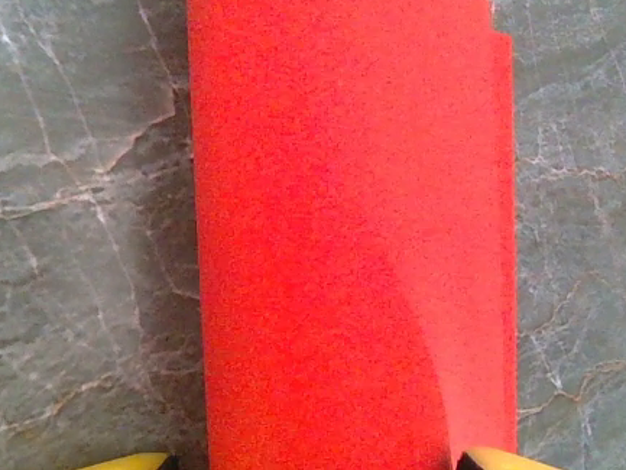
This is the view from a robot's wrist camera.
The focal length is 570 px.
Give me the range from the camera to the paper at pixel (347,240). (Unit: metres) 0.085
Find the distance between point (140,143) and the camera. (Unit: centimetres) 9.4
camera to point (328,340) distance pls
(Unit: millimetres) 83
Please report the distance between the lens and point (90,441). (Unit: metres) 0.087
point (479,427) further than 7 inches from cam no
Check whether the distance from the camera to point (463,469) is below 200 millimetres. yes
